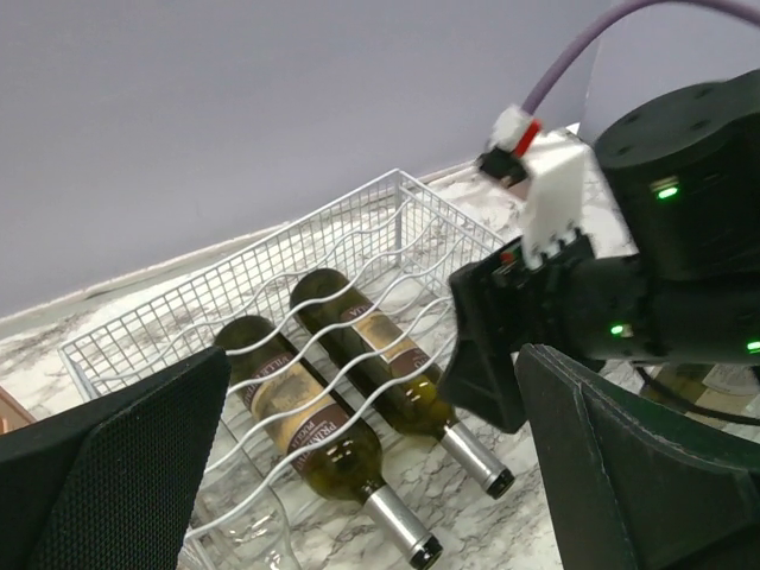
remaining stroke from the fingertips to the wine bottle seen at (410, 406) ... 141 millimetres.
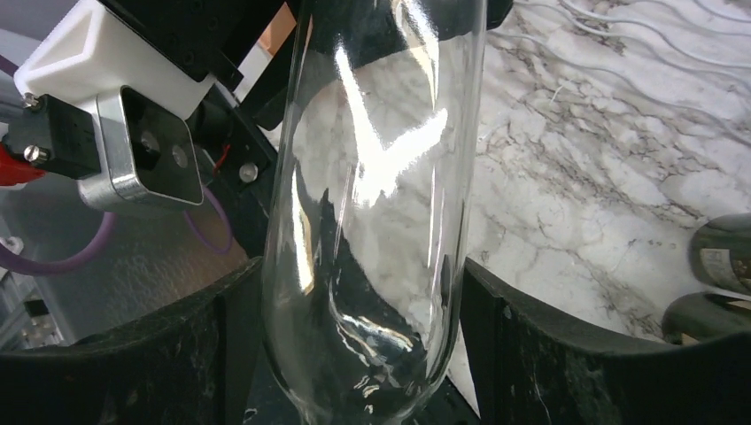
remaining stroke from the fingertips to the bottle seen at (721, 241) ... 108 millimetres.
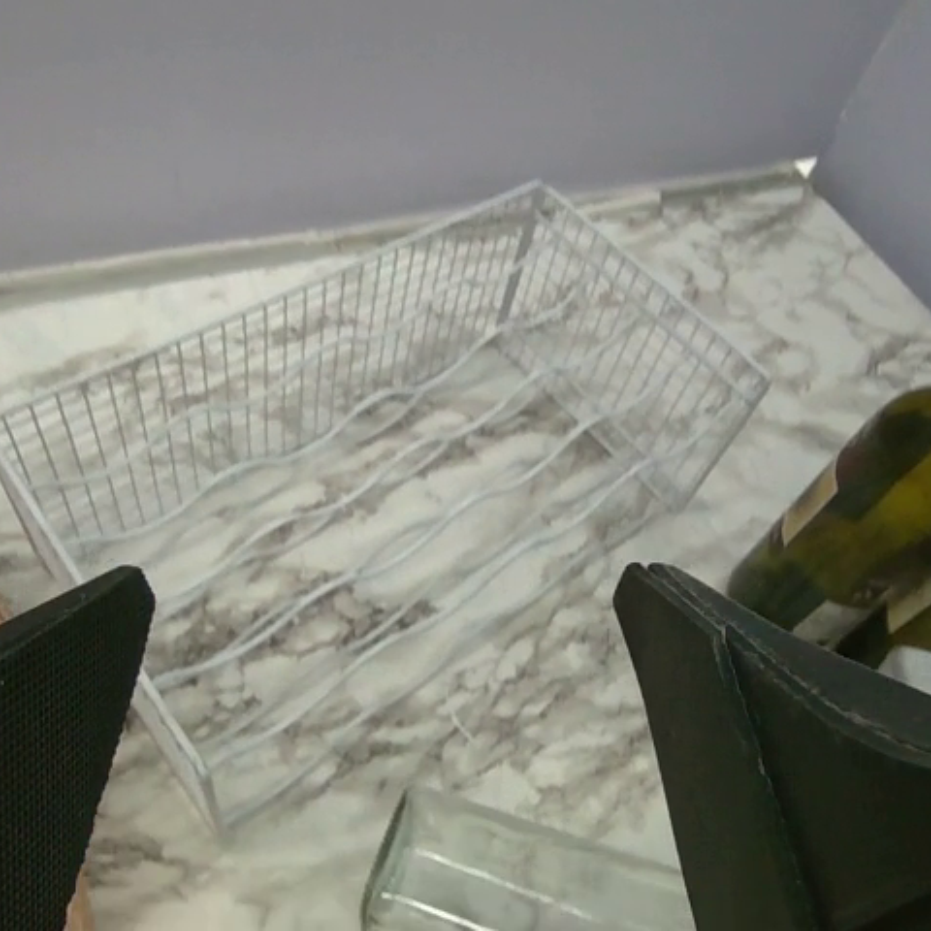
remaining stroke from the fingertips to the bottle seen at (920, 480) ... 175 millimetres.
